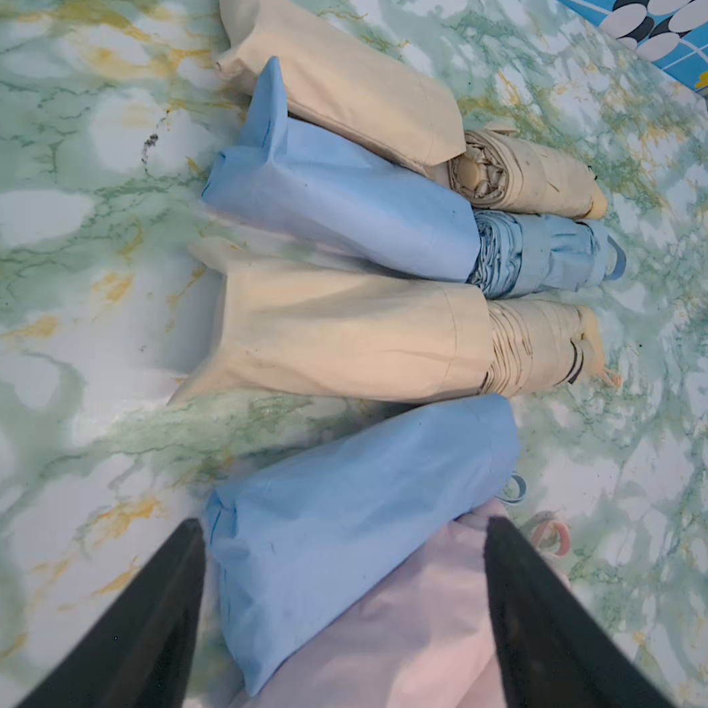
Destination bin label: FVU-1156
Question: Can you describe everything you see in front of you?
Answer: Several rolled or bundled pieces of fabric in beige, light blue and pale pink lie on a green and white marble-patterned surface with yellow patches. Two dark gripper fingers show at the bottom edge, on either side of the pink fabric. A bit of a bright blue patterned item is visible in the top right corner.

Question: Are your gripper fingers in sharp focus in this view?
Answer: No, the dark fingers at the bottom look blurry.

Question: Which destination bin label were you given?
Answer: The destination bin label is FVU-1156.

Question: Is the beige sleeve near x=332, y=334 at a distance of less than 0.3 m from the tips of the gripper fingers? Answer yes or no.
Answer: yes

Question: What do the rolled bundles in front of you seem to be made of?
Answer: Thin woven fabric

